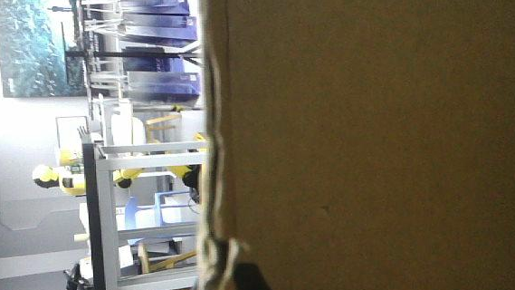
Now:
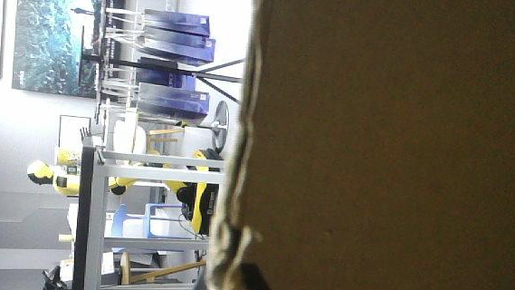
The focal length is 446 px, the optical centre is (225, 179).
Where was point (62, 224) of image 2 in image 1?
[76, 224]
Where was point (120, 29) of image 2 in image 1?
[100, 20]
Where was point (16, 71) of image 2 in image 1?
[5, 79]
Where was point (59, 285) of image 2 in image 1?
[81, 281]
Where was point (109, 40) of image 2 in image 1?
[91, 33]
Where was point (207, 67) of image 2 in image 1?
[193, 46]
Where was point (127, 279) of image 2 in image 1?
[146, 268]
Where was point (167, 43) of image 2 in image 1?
[149, 27]
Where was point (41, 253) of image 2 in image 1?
[59, 254]
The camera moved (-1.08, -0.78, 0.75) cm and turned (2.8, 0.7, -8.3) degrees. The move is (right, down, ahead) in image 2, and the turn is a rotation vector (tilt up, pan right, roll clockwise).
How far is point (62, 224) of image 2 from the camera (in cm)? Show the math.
In image 1: (76, 224)
Lens distortion: small
Corrected for the turn = (76, 224) rotated by (-2.8, -0.7, 8.3) degrees = (63, 224)
Parallax in x = 63 − 62 = 1 px, too small to triangulate
Depth ≈ 607.1 cm
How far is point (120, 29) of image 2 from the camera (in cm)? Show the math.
In image 1: (100, 20)
Lens distortion: small
Corrected for the turn = (100, 20) rotated by (-2.8, -0.7, 8.3) degrees = (119, 27)
Parallax in y = 27 − 29 = -2 px, too small to triangulate
Depth ≈ 248.0 cm
